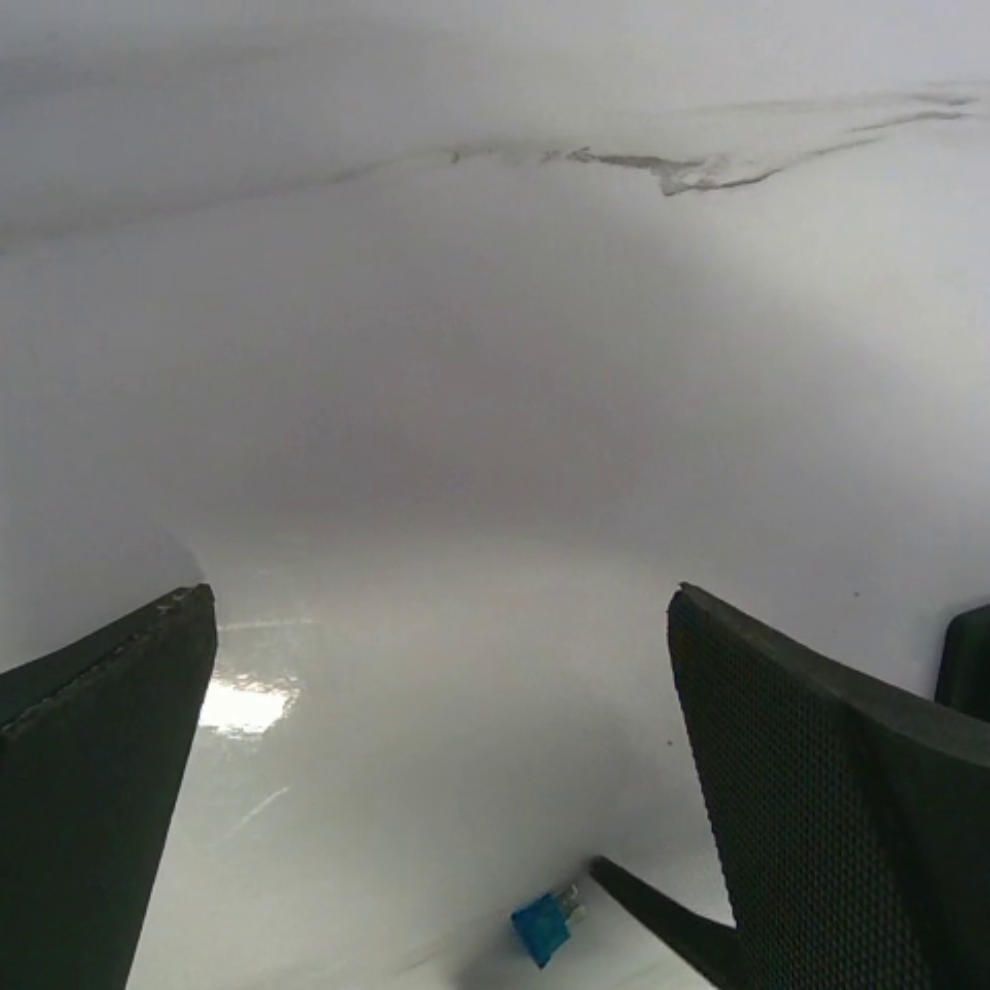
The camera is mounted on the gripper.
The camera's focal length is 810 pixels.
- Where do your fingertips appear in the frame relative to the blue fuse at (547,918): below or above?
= above
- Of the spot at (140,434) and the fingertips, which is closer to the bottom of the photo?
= the fingertips
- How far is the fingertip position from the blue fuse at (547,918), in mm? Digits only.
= 119
